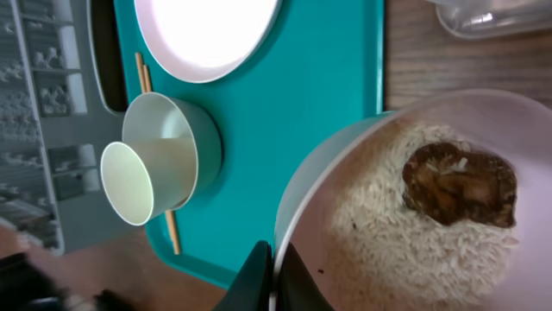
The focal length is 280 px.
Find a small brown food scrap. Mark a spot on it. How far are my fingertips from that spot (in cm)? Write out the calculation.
Where the fingertips would meet: pixel (273, 257), depth ≈ 9.5 cm
Small brown food scrap: pixel (461, 182), depth ≈ 10.7 cm
Forward = object depth − fingertip depth = 10.7 − 9.5 = 1.2 cm
Right of the fingertips ≈ 7.3 cm
Down from the fingertips ≈ -2.4 cm
Total distance = √(forward² + right² + down²) = √(1.2² + 7.3² + (-2.4)²) = 7.8 cm
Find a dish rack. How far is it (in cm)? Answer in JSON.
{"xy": [62, 98], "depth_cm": 31.6}
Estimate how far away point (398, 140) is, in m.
0.107
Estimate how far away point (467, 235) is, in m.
0.109
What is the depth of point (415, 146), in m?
0.108
